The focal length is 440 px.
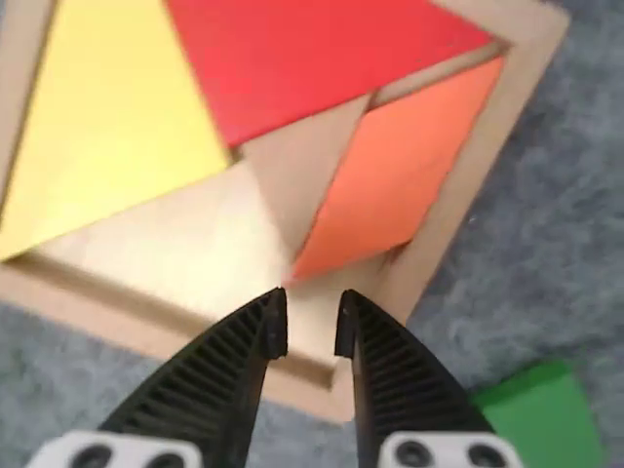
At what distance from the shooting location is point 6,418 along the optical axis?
141 mm

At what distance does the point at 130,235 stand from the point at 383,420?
0.282 feet

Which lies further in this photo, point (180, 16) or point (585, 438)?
point (585, 438)

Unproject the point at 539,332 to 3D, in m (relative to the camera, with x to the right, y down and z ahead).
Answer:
(0.066, 0.030, 0.134)

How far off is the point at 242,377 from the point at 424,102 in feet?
0.251

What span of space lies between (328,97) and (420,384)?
0.069 m

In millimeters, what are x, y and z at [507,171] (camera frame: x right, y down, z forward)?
(51, -17, 121)

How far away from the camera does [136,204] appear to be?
11.6cm

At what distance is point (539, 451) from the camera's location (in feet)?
0.434

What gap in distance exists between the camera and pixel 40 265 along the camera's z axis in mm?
126

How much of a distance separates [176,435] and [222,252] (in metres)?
0.057

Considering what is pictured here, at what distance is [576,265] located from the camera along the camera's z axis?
0.419 ft

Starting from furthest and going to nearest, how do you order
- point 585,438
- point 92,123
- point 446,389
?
point 585,438 > point 92,123 > point 446,389

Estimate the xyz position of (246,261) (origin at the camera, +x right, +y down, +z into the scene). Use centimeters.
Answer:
(-2.2, 0.8, 12.7)

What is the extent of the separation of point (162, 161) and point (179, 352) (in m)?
0.048

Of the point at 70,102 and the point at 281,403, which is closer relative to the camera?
the point at 70,102

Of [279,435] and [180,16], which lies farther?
[279,435]

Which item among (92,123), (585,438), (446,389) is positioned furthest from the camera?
(585,438)

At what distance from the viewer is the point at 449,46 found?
0.104m

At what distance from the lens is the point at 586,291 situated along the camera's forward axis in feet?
0.426

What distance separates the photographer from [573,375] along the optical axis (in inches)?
4.99

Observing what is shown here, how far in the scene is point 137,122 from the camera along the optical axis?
0.110 meters

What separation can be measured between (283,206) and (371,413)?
2.20 inches
